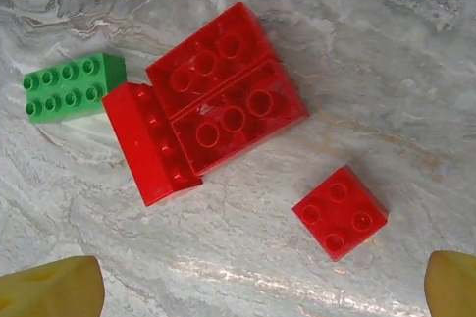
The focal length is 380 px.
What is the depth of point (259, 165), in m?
0.208
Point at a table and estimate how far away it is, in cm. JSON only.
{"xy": [455, 10], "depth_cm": 17.6}
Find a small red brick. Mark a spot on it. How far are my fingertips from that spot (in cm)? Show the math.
Where the fingertips would meet: pixel (264, 273), depth ≈ 9.3 cm
Small red brick: pixel (340, 212), depth ≈ 17.3 cm
Forward = object depth - fingertip depth = 17.3 - 9.3 = 8.0 cm
Right of the fingertips ≈ 3.5 cm
Down from the fingertips ≈ 0.3 cm
Distance = sqrt(forward^2 + right^2 + down^2) = sqrt(8.0^2 + 3.5^2 + 0.3^2) = 8.7 cm
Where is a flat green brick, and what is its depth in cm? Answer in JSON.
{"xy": [73, 85], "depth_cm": 22.8}
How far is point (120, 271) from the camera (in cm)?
23.9
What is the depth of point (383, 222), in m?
0.168
